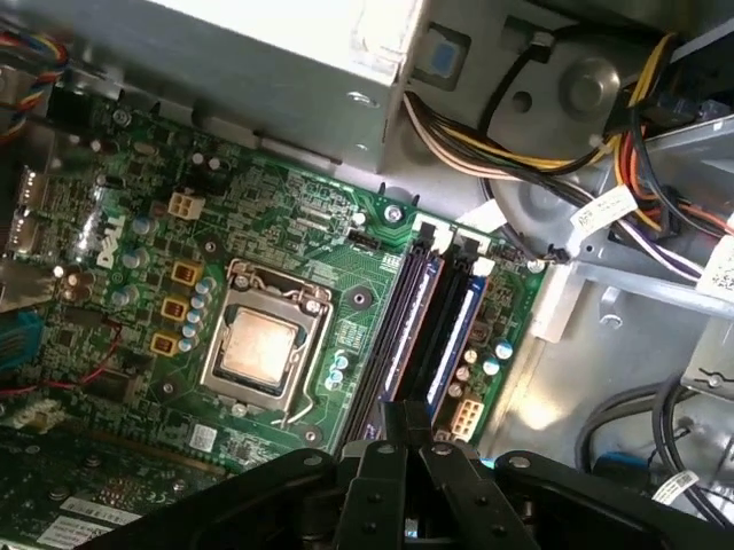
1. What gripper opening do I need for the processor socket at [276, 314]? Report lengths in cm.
Close to 5.0 cm.
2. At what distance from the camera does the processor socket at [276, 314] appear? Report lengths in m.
I'd say 0.214 m.
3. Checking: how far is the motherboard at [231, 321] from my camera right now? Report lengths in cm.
About 21.7 cm from the camera.
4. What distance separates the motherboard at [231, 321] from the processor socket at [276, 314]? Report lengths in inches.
Just about 0.9 in.
